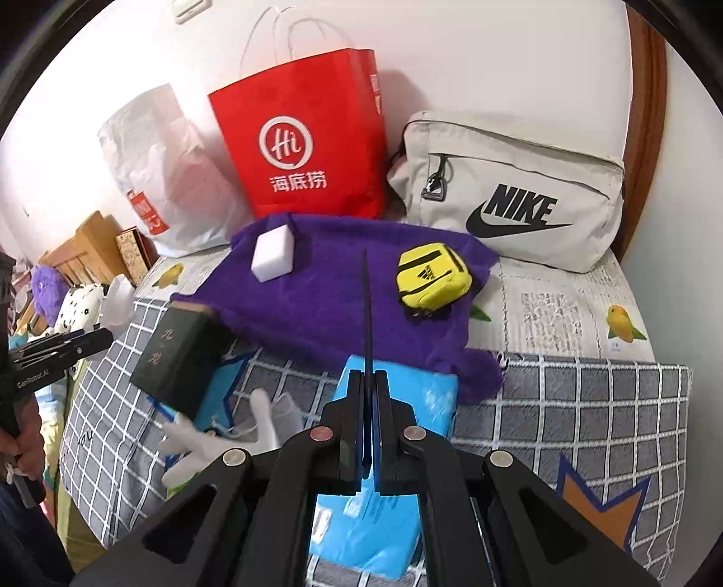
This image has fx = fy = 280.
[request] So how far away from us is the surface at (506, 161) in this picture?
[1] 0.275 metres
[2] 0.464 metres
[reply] 1
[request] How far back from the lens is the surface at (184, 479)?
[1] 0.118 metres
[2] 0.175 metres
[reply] 2
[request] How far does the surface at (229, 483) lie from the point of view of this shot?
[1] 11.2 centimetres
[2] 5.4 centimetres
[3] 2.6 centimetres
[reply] 2
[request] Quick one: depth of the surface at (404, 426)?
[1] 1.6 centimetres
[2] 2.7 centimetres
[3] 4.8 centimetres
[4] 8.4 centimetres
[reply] 4
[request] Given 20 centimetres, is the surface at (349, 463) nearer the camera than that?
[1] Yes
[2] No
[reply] 1
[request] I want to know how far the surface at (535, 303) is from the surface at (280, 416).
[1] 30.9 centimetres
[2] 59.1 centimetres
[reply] 1
